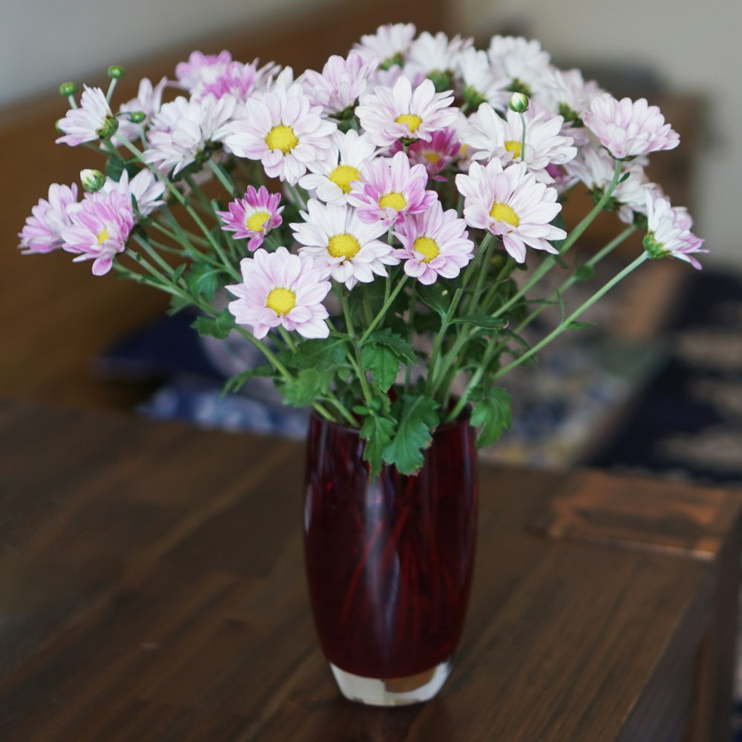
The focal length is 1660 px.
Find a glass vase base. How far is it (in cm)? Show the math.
Pixel: (393, 685)
Opposite edges: (340, 690), (445, 681)
Size in pixels = √((445 − 340)² + (690 − 681)²) = 105 px
Actual size ≈ 5.9 cm
Depth = focal length × actual size ÷ size in pixels = 1660 × 5.9 ÷ 105 = 93.3 cm
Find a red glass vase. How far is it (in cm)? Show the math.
Pixel: (389, 561)
Opposite edges: (358, 432), (389, 703)
Size in pixels = √((389 − 358)² + (703 − 432)²) = 273 px
Actual size ≈ 14.7 cm
Depth = focal length × actual size ÷ size in pixels = 1660 × 14.7 ÷ 273 = 89.4 cm
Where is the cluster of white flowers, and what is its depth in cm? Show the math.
Pixel: (367, 164)
Opposite edges: (50, 190), (674, 143)
Size in pixels = √((674 − 50)² + (190 − 143)²) = 626 px
Actual size ≈ 30.5 cm
Depth = focal length × actual size ÷ size in pixels = 1660 × 30.5 ÷ 626 = 80.9 cm
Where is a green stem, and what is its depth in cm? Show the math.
Pixel: (573, 316)
Opposite edges: (496, 378), (647, 255)
Size in pixels = √((647 − 496)² + (378 − 255)²) = 195 px
Actual size ≈ 10.0 cm
Depth = focal length × actual size ÷ size in pixels = 1660 × 10.0 ÷ 195 = 85.1 cm
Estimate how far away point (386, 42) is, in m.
0.912
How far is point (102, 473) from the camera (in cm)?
121.5
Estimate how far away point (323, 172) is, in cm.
79.8
